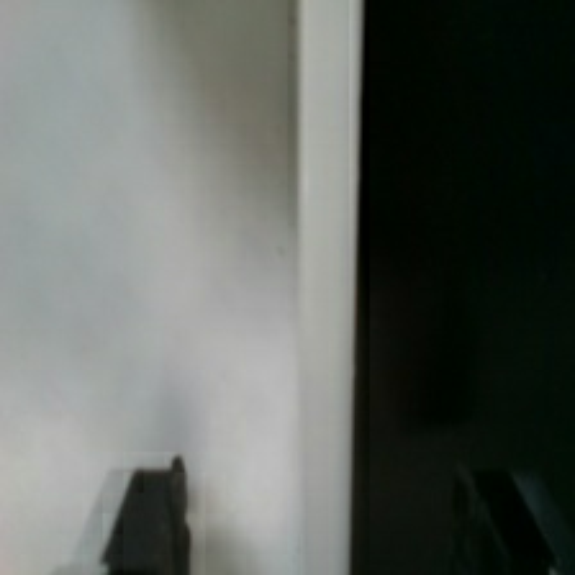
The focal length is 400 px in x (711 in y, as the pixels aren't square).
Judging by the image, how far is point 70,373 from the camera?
0.306ft
